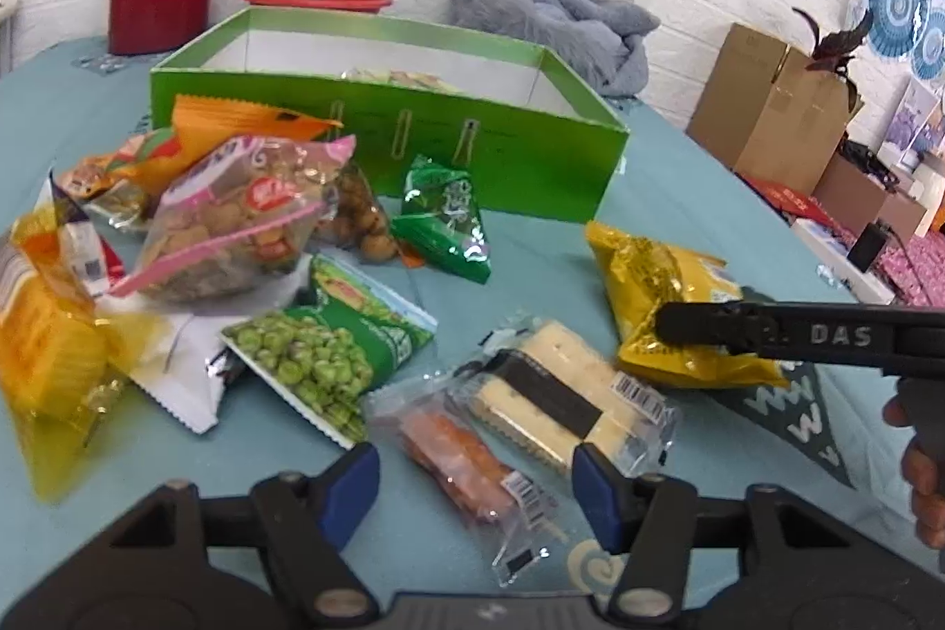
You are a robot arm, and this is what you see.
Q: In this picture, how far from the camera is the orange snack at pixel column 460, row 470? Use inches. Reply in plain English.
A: The distance from the camera to the orange snack at pixel column 460, row 470 is 6.3 in.
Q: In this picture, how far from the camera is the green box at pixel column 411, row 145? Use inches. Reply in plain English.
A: The distance from the camera to the green box at pixel column 411, row 145 is 10.6 in.
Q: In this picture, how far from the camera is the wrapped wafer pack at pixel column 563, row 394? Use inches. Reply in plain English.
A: The distance from the camera to the wrapped wafer pack at pixel column 563, row 394 is 7.8 in.
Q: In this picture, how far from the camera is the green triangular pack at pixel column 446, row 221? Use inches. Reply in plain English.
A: The distance from the camera to the green triangular pack at pixel column 446, row 221 is 9.5 in.
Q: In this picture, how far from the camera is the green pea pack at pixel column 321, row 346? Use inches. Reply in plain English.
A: The distance from the camera to the green pea pack at pixel column 321, row 346 is 6.5 in.
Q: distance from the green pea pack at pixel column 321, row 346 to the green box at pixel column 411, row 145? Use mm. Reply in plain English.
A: The straight-line distance between the green pea pack at pixel column 321, row 346 and the green box at pixel column 411, row 145 is 150 mm.
